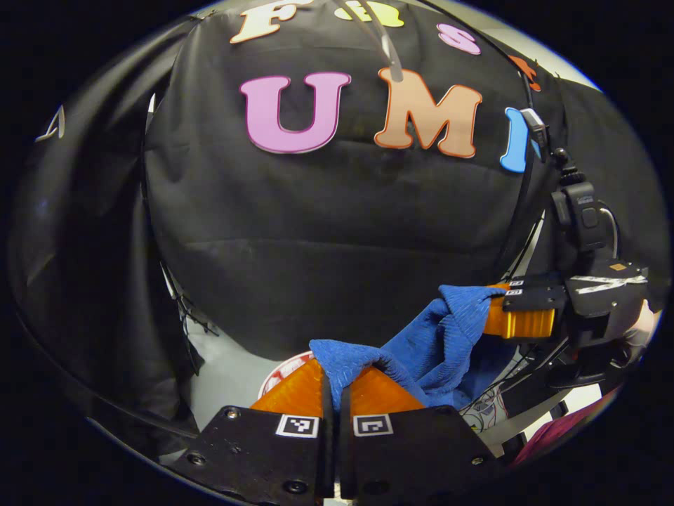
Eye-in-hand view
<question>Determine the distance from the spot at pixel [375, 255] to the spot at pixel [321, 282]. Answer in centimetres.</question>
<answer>Estimated: 18.1 centimeters.</answer>
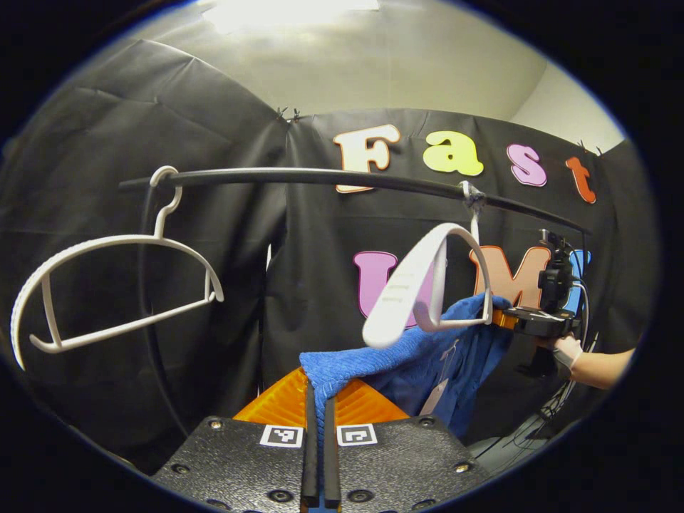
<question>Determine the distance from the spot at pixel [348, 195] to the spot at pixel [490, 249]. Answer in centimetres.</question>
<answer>Estimated: 52.9 centimeters.</answer>
